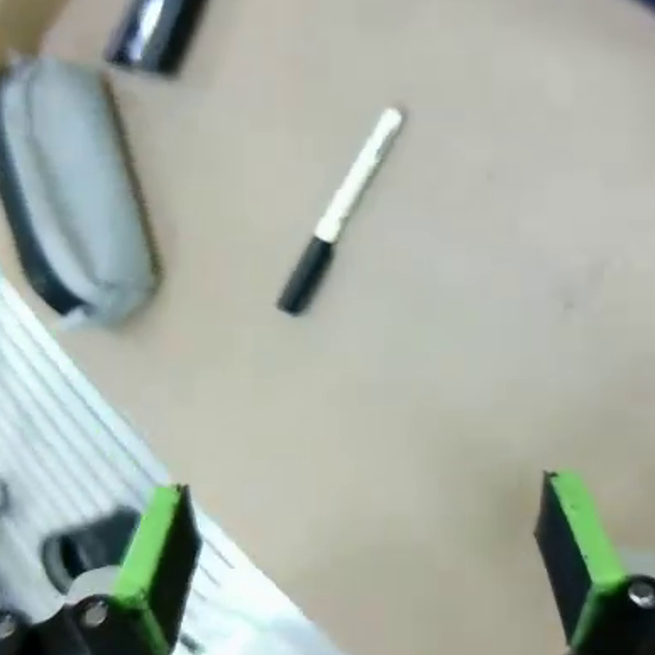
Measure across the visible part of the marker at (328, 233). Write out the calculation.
Real size ~ 13.6 cm
Opposite edges: (288, 312), (394, 107)
Size in pixels = sqrt((394 - 288)**2 + (312 - 107)**2) = 231 px
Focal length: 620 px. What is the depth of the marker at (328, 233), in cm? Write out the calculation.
Depth = focal length * real size / size in pixels = 620 * 13.6 / 231 = 36.5 cm
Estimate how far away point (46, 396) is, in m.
0.685
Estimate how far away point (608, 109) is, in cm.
29.8
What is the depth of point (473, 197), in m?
0.332
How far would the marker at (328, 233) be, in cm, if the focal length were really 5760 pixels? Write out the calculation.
Depth = focal length * real size / size in pixels = 5760 * 13.6 / 231 = 339.1 cm
